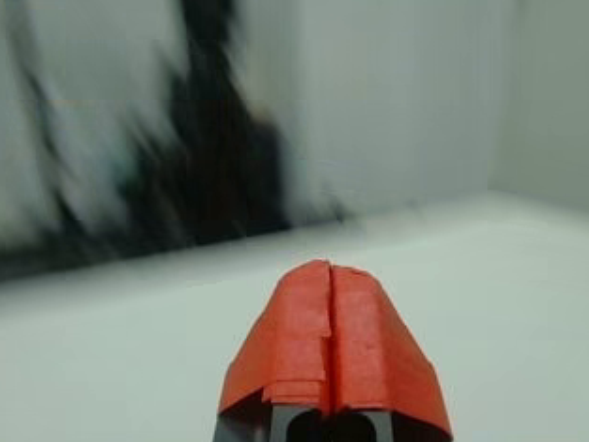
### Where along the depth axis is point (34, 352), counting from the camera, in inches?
approximately 19.1 inches

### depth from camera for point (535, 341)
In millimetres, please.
approximately 506 millimetres

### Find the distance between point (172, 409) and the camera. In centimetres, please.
approximately 39.8 centimetres

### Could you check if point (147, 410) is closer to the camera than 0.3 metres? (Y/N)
N

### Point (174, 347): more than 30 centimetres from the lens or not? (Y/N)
Y

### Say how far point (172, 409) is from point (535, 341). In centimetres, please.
approximately 33.3 centimetres

